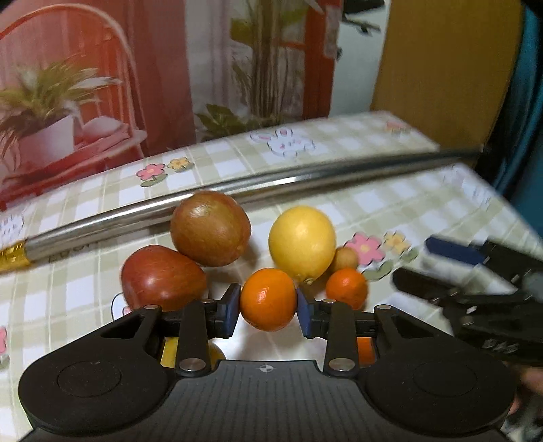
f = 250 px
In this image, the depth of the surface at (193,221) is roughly 7.0 inches.
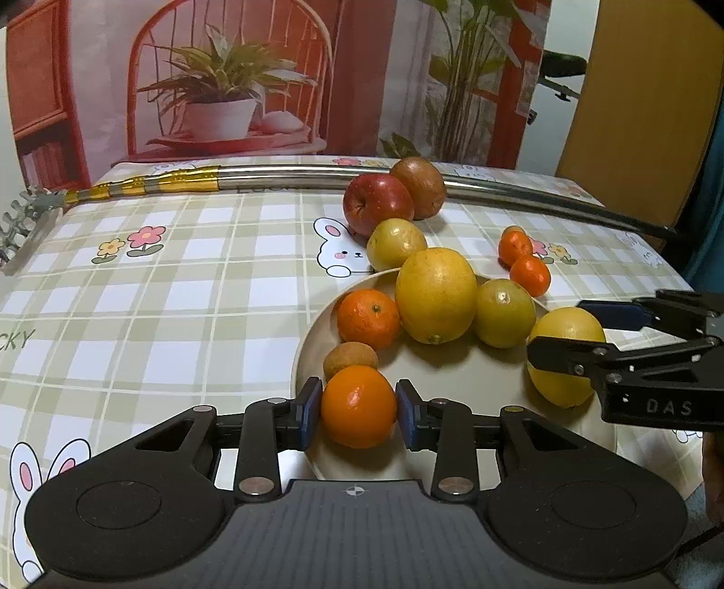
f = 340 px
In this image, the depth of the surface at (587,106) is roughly 19.9 inches.
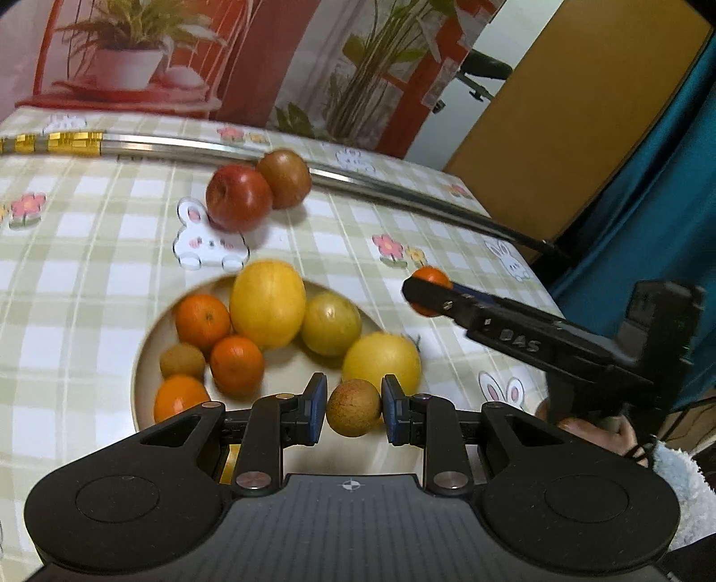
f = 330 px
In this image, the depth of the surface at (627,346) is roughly 6.7 inches.
